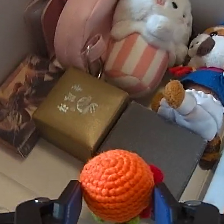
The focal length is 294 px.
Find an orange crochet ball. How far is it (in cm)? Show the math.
Pixel: (116, 191)
Edge pixels: (101, 220), (136, 153)
Size in pixels = sqrt((136 - 101)**2 + (220 - 153)**2) = 76 px
Physical size ~ 3.6 cm
Depth = focal length * physical size / size in pixels = 294 * 3.6 / 76 = 13.9 cm
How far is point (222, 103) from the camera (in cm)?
22.8
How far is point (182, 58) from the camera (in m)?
0.264
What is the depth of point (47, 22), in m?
0.252
